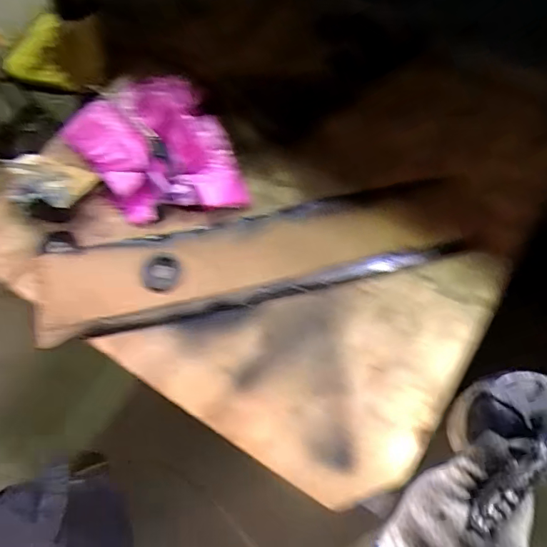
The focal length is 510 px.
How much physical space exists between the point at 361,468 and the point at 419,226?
556 millimetres

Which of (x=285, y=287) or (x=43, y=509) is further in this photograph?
(x=285, y=287)

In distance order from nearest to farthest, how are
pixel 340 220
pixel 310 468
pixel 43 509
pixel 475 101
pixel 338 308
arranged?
pixel 43 509 < pixel 310 468 < pixel 338 308 < pixel 340 220 < pixel 475 101

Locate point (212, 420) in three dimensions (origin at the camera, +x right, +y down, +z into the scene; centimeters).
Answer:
(-11.9, 28.7, 98.6)

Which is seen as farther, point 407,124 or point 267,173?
point 407,124

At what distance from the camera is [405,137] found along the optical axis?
4.716ft

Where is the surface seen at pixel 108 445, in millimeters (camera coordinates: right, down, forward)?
(-506, 526, 1551)

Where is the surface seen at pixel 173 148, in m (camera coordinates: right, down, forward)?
(-0.256, -0.320, 1.292)

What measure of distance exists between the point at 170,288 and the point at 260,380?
0.929 ft

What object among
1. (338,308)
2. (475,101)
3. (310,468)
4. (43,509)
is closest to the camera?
(43,509)

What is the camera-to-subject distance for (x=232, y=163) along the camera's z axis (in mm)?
1276

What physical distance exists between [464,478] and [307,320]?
67.8 centimetres

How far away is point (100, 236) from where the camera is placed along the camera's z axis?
117.4cm

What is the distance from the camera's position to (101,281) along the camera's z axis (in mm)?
1114

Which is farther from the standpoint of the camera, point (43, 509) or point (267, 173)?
point (267, 173)

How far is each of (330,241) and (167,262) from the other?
372 mm

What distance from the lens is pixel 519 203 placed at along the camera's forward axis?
1325mm

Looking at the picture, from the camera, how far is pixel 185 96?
1.307m

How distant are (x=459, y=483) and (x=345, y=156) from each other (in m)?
1.153

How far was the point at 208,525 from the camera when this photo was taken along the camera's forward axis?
3.692 ft

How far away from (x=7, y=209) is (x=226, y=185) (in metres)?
0.522

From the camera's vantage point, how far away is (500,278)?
3.515 ft

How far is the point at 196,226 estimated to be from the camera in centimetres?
118.3
